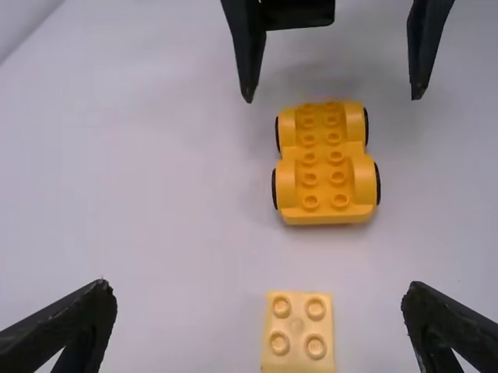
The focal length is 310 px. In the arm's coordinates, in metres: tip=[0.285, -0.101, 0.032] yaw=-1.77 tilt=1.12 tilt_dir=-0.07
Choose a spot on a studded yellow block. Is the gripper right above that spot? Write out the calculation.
Studded yellow block: pixel (298, 342)
Spot straight below the gripper: (288, 335)
Error right in the image ≈ 0.005 m
Error up in the image ≈ -0.003 m
Image right, in the arm's axes = (cos(yaw), sin(yaw)) = (cos(-1.77), sin(-1.77)) = (-0.198, -0.980)
Image up, in the arm's axes = (-sin(yaw), cos(yaw)) = (0.980, -0.198)
Move = error right · image right + error up · image up = 0.005 · (-0.198, -0.980) + (-0.003) · (0.980, -0.198) = (-0.004, -0.004) m
Target = tip + move = (0.285, -0.101) + (-0.004, -0.004) = (0.281, -0.105) m
Distance to move = √((-0.004)² + (-0.004)²) = 0.006 m
Lined up (within 0.02 m)? 0.006 < 0.02, so yes
